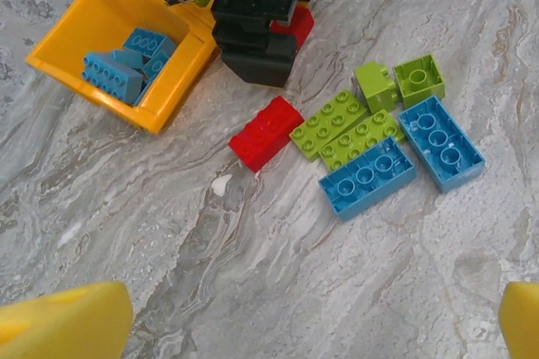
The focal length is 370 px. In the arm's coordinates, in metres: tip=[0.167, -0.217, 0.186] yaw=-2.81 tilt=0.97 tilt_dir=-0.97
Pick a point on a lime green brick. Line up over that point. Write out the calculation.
Lime green brick: at (418, 77)
Where the gripper would land: (412, 334)
Offset right in the picture: about 0.031 m
Offset up in the picture: about 0.184 m
Picture right, in the arm's axes = (cos(yaw), sin(yaw)) = (cos(-2.81), sin(-2.81)) = (-0.946, -0.326)
Picture up, in the arm's axes = (-sin(yaw), cos(yaw)) = (0.326, -0.946)
Move = offset right * picture right + offset up * picture up = 0.031 * (-0.946, -0.326) + 0.184 * (0.326, -0.946) = (0.031, -0.184) m
Target = tip + move = (0.167, -0.217) + (0.031, -0.184) = (0.198, -0.401) m
Distance to move = sqrt(0.031^2 + (-0.184)^2) = 0.187 m
Already lined up (within 0.02 m)? 0.187 >= 0.02, so no
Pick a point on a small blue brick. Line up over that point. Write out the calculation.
Small blue brick: at (448, 153)
Where the gripper would land: (412, 334)
Offset right in the picture: about 0.041 m
Offset up in the picture: about 0.113 m
Picture right, in the arm's axes = (cos(yaw), sin(yaw)) = (cos(-2.81), sin(-2.81)) = (-0.946, -0.326)
Picture up, in the arm's axes = (-sin(yaw), cos(yaw)) = (0.326, -0.946)
Move = offset right * picture right + offset up * picture up = 0.041 * (-0.946, -0.326) + 0.113 * (0.326, -0.946) = (-0.002, -0.120) m
Target = tip + move = (0.167, -0.217) + (-0.002, -0.120) = (0.165, -0.337) m
Distance to move = sqrt((-0.002)^2 + (-0.120)^2) = 0.120 m
Already lined up (within 0.02 m)? 0.120 >= 0.02, so no
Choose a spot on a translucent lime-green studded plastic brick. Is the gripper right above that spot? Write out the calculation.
Translucent lime-green studded plastic brick: at (344, 111)
Where the gripper would land: (412, 334)
Offset right in the picture: about -0.032 m
Offset up in the picture: about 0.170 m
Picture right, in the arm's axes = (cos(yaw), sin(yaw)) = (cos(-2.81), sin(-2.81)) = (-0.946, -0.326)
Picture up, in the arm's axes = (-sin(yaw), cos(yaw)) = (0.326, -0.946)
Move = offset right * picture right + offset up * picture up = -0.032 * (-0.946, -0.326) + 0.170 * (0.326, -0.946) = (0.086, -0.150) m
Target = tip + move = (0.167, -0.217) + (0.086, -0.150) = (0.253, -0.367) m
Distance to move = sqrt(0.086^2 + (-0.150)^2) = 0.173 m
Lined up (within 0.02 m)? 0.173 >= 0.02, so no
